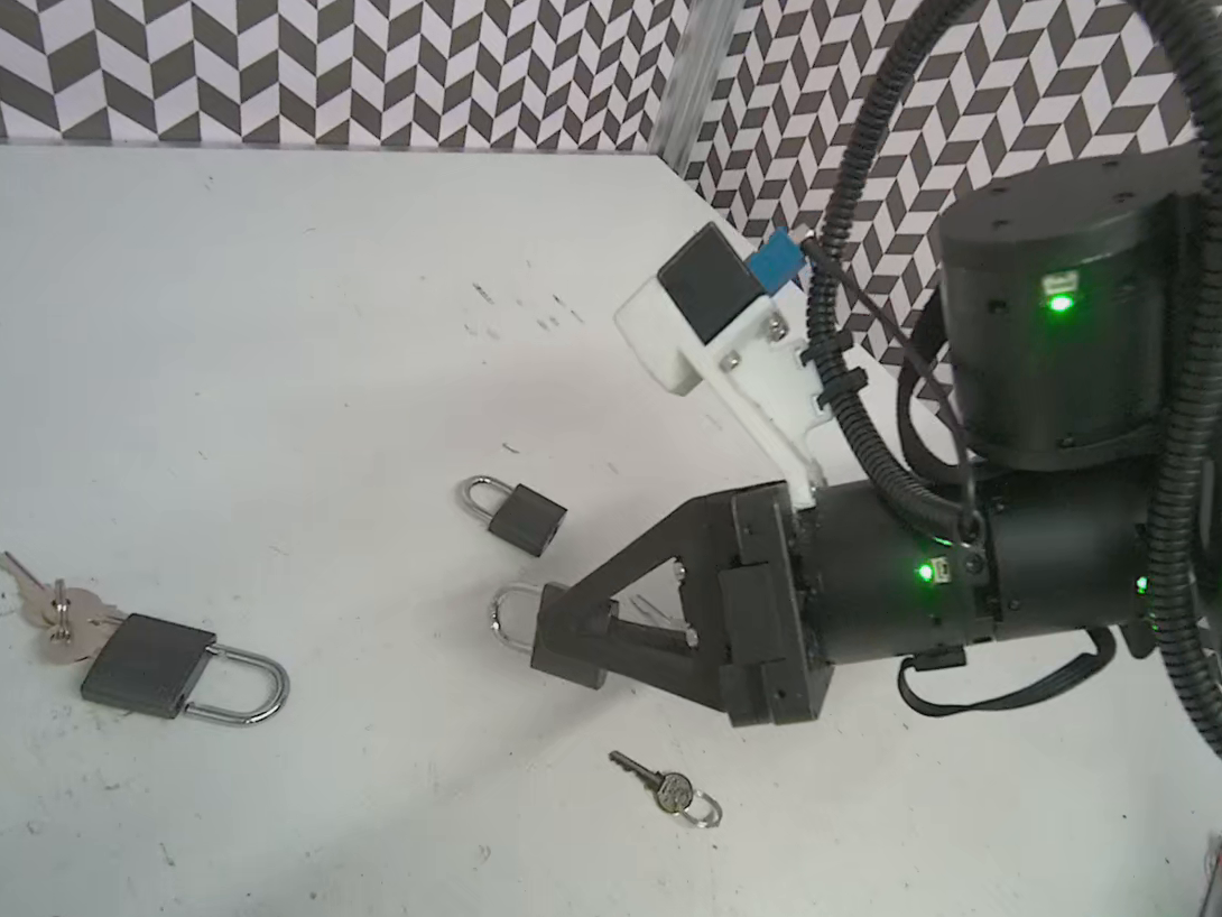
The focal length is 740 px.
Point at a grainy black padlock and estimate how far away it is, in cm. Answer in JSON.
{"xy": [525, 517], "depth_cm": 37.9}
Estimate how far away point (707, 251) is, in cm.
24.2
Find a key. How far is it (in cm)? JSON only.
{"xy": [674, 793], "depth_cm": 32.4}
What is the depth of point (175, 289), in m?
0.396
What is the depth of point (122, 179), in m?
0.428
